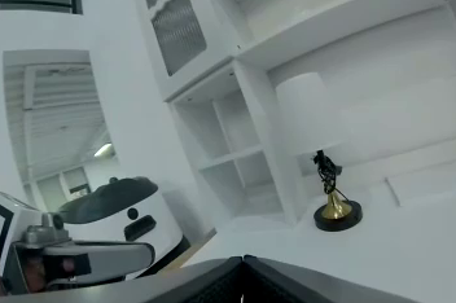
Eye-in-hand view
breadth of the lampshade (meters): 0.13
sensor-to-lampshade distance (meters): 0.42
